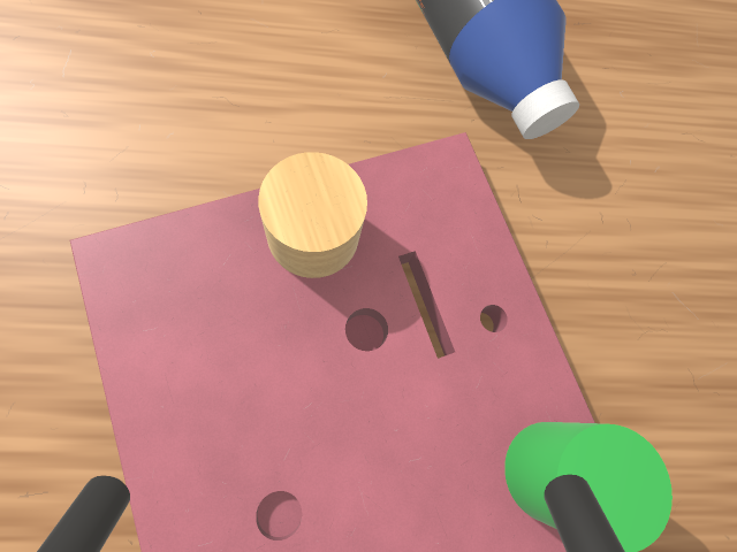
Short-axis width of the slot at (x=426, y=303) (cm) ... 1
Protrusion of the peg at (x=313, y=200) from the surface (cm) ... 4
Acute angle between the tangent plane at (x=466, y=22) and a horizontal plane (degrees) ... 59
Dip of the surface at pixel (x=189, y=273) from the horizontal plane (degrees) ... 0
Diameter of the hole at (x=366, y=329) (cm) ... 2
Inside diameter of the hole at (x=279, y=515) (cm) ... 2
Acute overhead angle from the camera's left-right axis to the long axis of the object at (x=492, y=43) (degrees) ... 66
